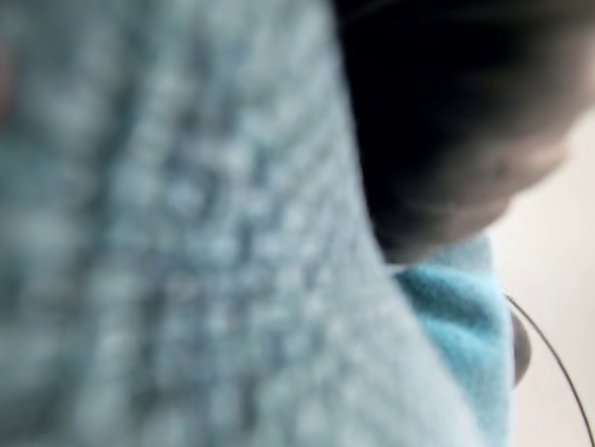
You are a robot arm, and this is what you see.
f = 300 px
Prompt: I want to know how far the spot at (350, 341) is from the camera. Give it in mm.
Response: 91 millimetres

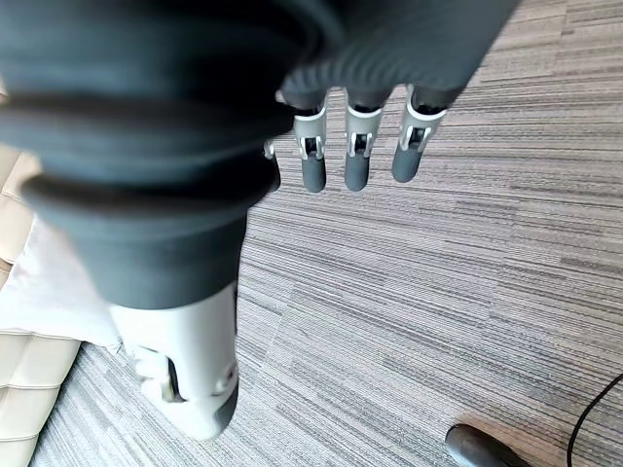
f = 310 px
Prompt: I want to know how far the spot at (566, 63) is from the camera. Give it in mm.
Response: 595 millimetres

